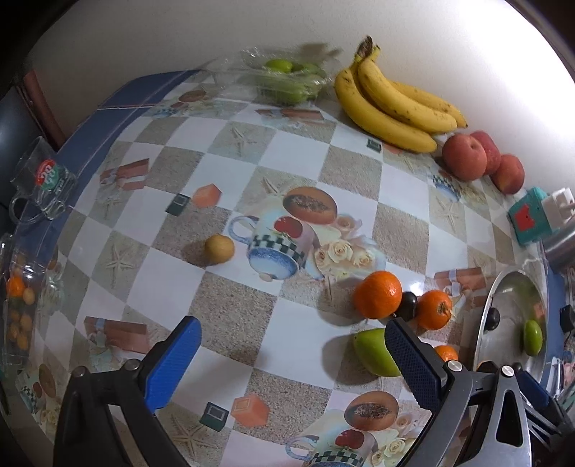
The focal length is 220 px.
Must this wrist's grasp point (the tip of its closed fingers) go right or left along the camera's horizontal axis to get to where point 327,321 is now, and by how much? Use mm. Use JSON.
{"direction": "right", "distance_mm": 31}

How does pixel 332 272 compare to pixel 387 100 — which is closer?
pixel 332 272

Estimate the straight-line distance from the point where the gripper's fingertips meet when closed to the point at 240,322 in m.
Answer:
0.062

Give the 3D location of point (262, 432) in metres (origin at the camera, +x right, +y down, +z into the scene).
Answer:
(-0.024, 0.149, 0.138)

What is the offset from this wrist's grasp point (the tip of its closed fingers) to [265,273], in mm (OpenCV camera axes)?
(-22, -17, 57)

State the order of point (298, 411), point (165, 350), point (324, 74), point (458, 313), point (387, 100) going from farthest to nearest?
point (324, 74)
point (387, 100)
point (458, 313)
point (298, 411)
point (165, 350)

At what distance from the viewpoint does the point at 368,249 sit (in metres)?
0.202

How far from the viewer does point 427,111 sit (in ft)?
0.683

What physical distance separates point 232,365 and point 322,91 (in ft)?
1.176

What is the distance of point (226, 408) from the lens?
144 mm

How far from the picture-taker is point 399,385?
158mm

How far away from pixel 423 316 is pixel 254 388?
0.506 ft

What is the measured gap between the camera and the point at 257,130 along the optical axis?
245 millimetres

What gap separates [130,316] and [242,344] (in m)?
0.112

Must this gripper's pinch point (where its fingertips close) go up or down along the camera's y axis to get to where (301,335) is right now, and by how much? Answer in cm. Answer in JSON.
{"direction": "down", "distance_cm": 3.2}

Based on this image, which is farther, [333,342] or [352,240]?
[352,240]

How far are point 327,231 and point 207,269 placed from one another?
0.115 m

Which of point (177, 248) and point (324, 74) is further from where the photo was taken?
point (324, 74)

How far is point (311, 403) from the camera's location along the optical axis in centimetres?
15.1

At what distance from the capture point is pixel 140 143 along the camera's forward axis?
232 mm

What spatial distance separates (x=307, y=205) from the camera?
213 mm

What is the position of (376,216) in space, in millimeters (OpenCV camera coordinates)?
(87, -37, 214)

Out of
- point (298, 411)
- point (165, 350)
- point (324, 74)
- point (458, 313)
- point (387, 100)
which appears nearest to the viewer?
point (165, 350)

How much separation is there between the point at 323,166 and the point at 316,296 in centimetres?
14.2

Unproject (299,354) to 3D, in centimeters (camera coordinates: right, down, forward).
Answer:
(0.6, 8.2, 16.5)

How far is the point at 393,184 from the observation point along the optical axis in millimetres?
229

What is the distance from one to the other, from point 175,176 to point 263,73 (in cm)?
18.6
